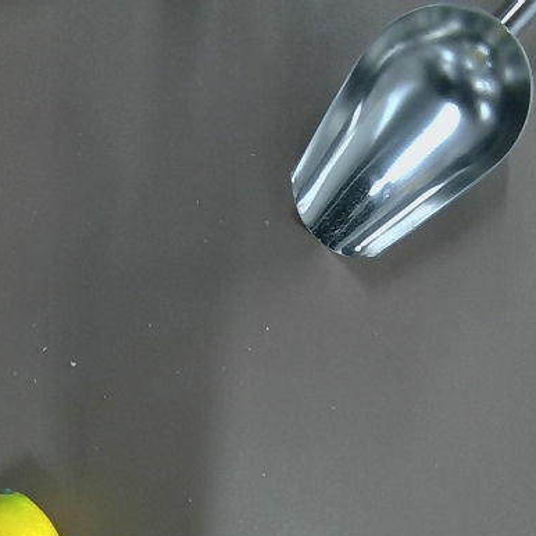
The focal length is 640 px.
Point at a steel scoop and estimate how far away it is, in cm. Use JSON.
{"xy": [429, 111], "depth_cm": 36.0}
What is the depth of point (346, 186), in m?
0.366
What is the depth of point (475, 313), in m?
0.382
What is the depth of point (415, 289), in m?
0.383
